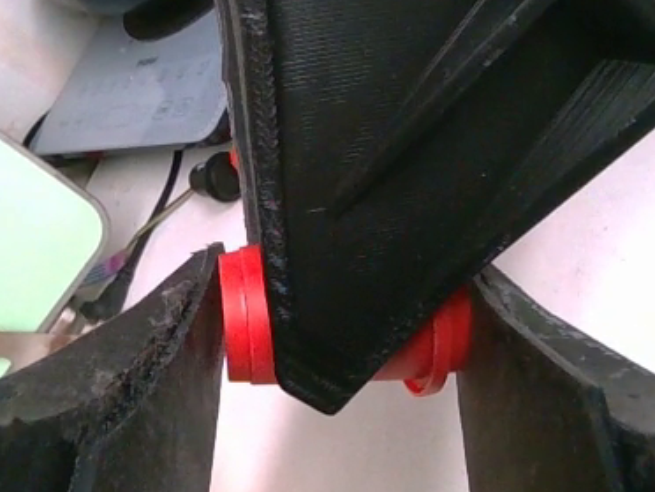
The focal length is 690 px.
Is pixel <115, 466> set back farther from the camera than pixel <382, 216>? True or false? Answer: False.
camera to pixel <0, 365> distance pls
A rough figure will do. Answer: 47 cm.
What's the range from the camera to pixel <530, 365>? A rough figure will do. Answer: 10 cm.
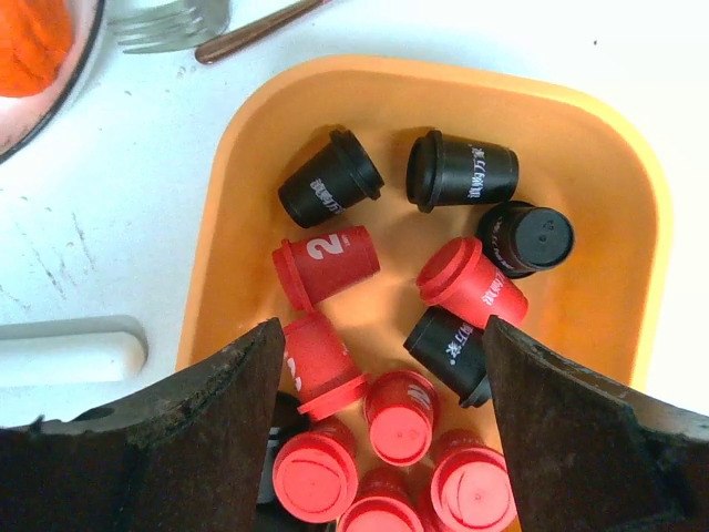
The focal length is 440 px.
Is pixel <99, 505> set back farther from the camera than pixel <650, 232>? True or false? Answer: False.
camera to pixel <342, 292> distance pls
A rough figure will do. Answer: 22 cm.
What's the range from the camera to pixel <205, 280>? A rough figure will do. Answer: 16 cm.
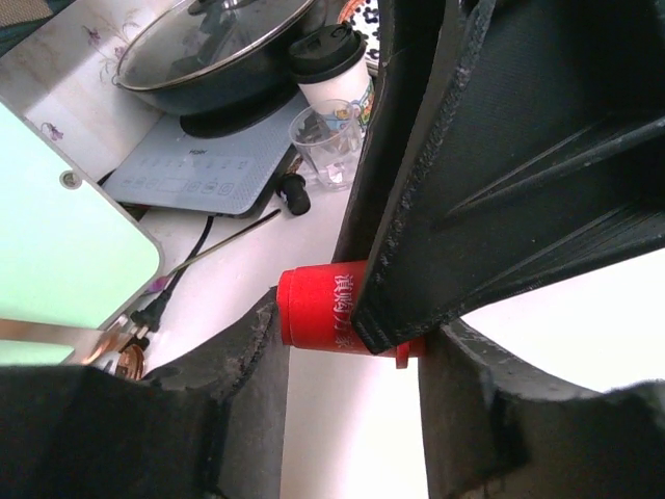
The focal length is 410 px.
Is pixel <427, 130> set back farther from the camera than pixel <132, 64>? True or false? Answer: False.
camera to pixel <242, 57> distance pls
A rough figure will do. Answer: 44 cm.
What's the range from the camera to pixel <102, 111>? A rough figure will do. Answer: 56 cm.
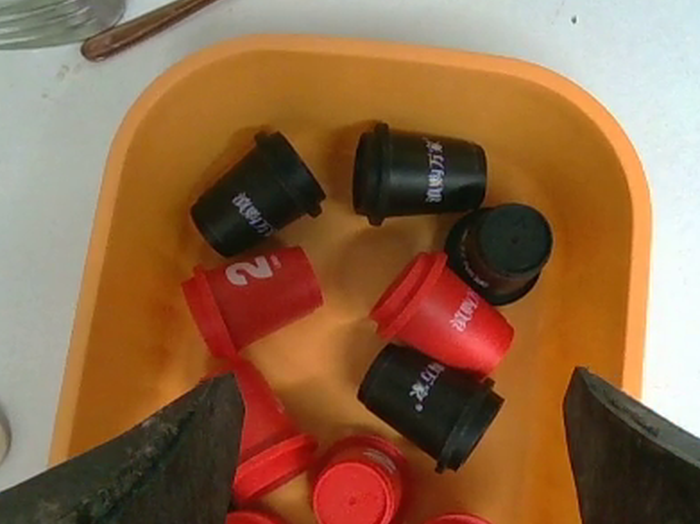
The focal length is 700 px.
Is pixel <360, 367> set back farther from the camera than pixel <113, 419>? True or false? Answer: True.
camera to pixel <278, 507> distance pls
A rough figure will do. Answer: 25 cm.
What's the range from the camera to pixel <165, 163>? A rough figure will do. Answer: 24 cm.
